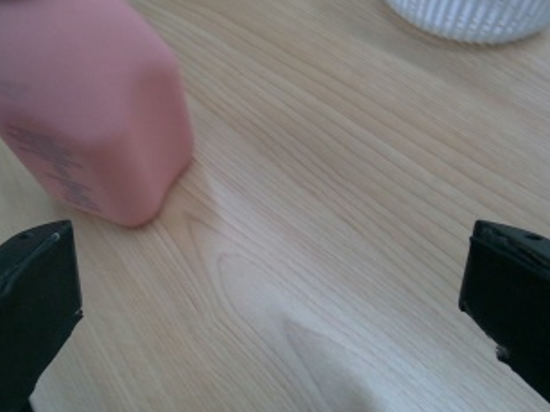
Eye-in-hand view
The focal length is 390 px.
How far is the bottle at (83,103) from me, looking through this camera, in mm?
131 millimetres
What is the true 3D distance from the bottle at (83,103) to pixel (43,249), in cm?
8.2 centimetres
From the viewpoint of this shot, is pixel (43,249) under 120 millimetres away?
yep
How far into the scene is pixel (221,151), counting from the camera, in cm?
22.3 centimetres
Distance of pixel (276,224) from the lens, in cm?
19.4 centimetres
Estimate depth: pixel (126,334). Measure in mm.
163 millimetres
